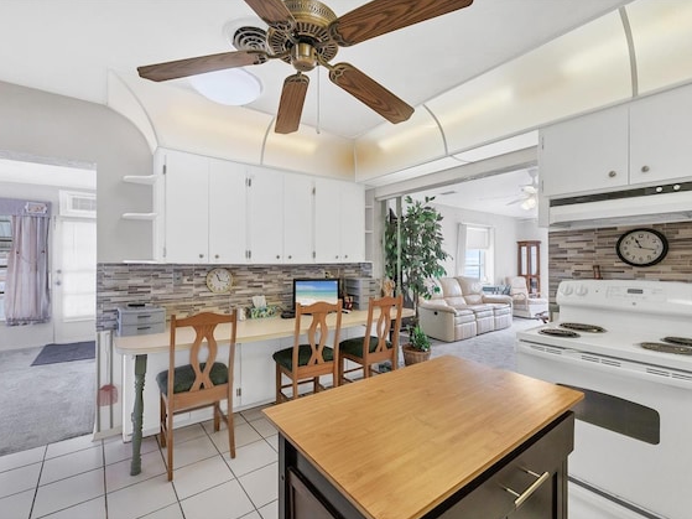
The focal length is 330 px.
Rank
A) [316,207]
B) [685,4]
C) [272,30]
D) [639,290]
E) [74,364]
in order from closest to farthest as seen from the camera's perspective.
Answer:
[272,30] < [685,4] < [639,290] < [316,207] < [74,364]

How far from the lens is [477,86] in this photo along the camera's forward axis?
250 cm

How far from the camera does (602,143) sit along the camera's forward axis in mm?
2079

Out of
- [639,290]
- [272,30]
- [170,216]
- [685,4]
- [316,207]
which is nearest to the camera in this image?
[272,30]

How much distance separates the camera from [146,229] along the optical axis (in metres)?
2.85

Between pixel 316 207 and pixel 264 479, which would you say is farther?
pixel 316 207

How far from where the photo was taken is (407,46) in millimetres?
2105

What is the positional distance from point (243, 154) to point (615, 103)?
281 centimetres

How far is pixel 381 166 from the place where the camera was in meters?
3.52

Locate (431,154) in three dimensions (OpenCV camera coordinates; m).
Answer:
(0.79, -0.97, 3.02)

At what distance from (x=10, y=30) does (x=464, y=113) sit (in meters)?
3.05

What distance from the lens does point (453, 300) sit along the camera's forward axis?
20.8ft

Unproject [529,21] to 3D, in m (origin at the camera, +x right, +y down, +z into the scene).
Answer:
(1.05, -1.36, 1.87)

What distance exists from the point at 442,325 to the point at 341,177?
3.22 m

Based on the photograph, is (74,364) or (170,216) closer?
(170,216)

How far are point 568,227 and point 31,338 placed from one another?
7.27 metres

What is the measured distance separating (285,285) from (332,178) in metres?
1.30

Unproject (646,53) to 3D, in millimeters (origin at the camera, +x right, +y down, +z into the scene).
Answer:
(1689, -1155, 1840)

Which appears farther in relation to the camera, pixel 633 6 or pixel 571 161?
pixel 571 161

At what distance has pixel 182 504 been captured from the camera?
187cm

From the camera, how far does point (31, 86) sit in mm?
2450

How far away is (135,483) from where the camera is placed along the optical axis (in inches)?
80.4

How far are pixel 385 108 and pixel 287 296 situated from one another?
2.34 meters
